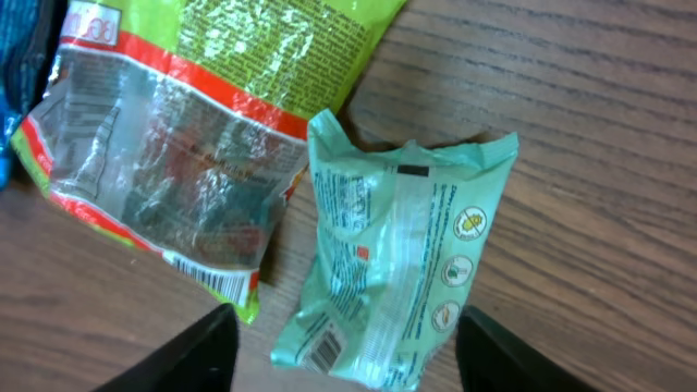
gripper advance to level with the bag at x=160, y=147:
5.8 centimeters
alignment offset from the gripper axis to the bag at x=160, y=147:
Left: 7.1 centimeters and up: 3.1 centimeters
